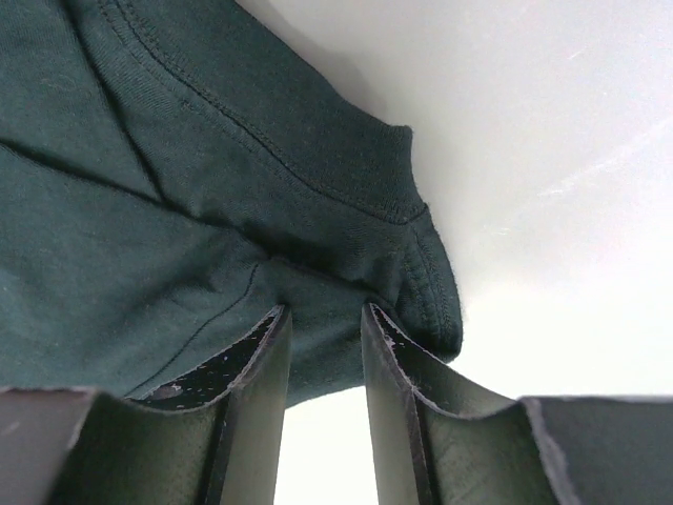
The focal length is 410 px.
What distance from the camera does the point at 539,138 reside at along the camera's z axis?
115mm

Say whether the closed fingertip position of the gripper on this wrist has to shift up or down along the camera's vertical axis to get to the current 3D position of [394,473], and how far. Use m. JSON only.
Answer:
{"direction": "down", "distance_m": 0.022}

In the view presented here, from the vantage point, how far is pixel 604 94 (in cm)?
10.7

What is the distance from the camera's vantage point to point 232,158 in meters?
0.127

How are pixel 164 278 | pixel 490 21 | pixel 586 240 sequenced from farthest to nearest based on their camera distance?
pixel 164 278 > pixel 586 240 > pixel 490 21

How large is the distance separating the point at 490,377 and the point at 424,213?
0.079 m

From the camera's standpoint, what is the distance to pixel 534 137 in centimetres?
11.5

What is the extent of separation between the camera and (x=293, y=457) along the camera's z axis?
21.3 cm

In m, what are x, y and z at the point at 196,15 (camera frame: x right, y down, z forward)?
(-0.038, -0.065, 0.109)

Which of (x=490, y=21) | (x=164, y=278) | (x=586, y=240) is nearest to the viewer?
(x=490, y=21)

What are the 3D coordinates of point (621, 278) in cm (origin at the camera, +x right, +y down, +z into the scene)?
(9.4, 0.7, 13.4)

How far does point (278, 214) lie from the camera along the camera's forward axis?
13.4cm

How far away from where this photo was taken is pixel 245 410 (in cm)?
7.0

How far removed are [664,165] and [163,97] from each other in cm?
14.5

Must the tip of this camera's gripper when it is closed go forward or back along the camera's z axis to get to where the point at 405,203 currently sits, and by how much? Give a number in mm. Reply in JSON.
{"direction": "back", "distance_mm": 21}

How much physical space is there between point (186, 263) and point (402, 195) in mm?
80

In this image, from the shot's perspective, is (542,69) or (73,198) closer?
(542,69)

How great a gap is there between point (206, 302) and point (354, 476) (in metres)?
0.128

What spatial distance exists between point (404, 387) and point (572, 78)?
9.1 centimetres

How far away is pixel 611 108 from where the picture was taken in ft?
0.356

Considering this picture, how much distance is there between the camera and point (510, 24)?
0.102 metres

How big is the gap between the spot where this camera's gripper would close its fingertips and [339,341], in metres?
0.014

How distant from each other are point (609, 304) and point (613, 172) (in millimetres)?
48

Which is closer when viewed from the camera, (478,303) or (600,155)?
(600,155)

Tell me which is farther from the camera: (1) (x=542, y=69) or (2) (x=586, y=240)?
(2) (x=586, y=240)

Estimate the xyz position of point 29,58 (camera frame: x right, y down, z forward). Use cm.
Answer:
(-8.9, -5.8, 11.9)

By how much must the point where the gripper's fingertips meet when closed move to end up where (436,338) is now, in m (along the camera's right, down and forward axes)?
(0.040, 0.010, 0.000)
